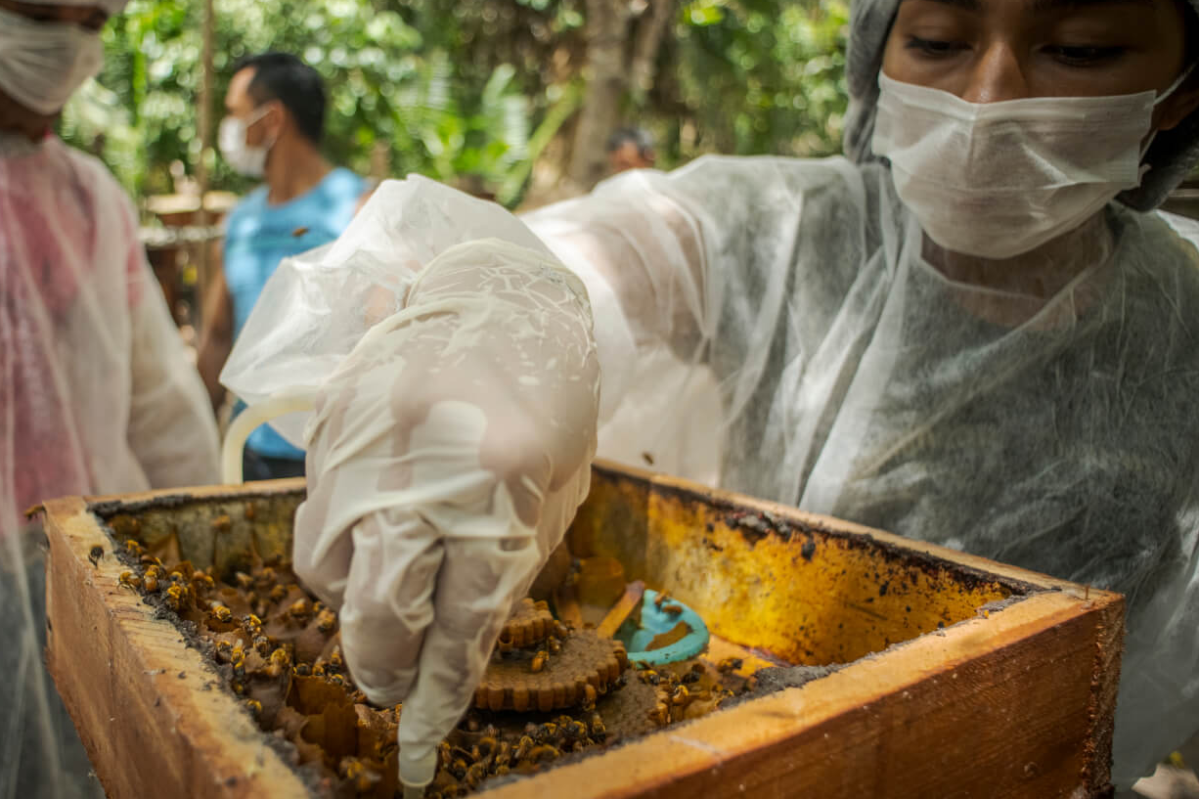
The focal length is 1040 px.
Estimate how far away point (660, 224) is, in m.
0.61
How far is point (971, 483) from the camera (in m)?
0.58
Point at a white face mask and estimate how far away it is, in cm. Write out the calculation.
Position in the image: (1010, 161)
Opposite edges: (890, 167), (1143, 152)
Apparent span = √((1143 − 890)² + (167 − 152)²) = 253 px
Real span ≈ 13.8 cm
Depth = focal length × real span ÷ apparent span = 1040 × 13.8 ÷ 253 = 56.7 cm
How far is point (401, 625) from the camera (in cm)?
37.8
